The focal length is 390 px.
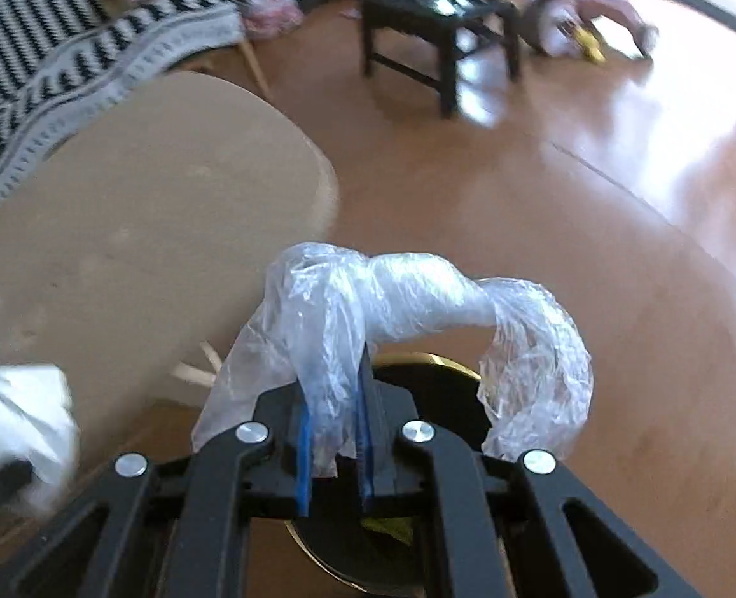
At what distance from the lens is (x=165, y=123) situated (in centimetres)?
39.3

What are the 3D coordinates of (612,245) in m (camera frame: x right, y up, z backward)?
(0.520, 0.100, -0.704)

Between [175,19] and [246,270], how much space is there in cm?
99.0

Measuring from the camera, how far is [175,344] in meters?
0.234

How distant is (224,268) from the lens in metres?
0.259

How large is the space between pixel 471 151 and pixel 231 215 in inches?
30.53

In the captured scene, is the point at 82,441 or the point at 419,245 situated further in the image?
the point at 419,245

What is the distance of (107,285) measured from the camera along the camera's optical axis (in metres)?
0.273

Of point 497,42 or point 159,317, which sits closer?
point 159,317

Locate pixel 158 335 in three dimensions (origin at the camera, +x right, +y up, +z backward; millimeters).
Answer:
(-143, -28, -240)

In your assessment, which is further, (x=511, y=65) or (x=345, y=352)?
(x=511, y=65)

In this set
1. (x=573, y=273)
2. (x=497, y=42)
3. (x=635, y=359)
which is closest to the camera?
(x=635, y=359)

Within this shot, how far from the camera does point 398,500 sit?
0.070 m

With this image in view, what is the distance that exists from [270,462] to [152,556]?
0.034 meters

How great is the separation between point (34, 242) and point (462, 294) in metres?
0.480

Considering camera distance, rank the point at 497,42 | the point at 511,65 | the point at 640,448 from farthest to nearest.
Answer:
the point at 511,65 > the point at 497,42 > the point at 640,448

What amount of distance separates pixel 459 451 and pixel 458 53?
1.027 metres

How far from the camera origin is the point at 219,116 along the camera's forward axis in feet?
1.210

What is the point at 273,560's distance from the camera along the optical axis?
1.753 ft

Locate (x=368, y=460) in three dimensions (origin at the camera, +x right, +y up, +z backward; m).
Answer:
(0.001, -0.034, -0.078)

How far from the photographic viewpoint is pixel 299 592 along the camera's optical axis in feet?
1.645

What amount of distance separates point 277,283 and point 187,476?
0.068 metres

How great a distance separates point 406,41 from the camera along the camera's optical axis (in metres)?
1.275
